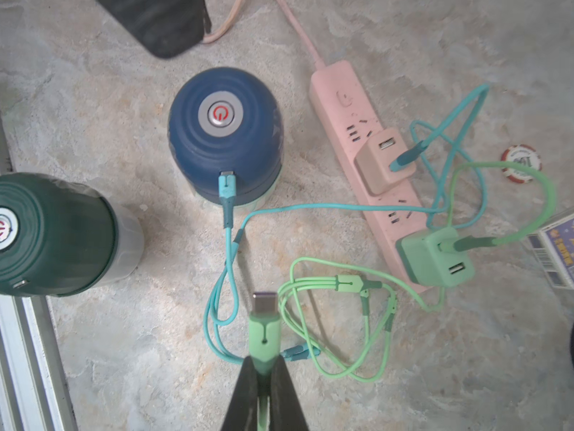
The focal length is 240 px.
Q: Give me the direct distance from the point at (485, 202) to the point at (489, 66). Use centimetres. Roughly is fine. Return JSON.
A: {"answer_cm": 16}
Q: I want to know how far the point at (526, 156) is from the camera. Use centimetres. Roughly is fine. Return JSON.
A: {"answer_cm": 30}
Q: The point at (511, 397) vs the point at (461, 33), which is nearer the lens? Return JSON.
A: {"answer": "point at (511, 397)"}
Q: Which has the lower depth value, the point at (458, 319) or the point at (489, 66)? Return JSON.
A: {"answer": "point at (458, 319)"}
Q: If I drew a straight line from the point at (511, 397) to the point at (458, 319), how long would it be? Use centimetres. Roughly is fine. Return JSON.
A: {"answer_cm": 8}
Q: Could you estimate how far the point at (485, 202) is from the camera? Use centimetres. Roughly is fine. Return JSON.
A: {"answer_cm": 29}
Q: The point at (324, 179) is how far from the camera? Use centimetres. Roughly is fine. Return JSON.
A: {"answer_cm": 28}
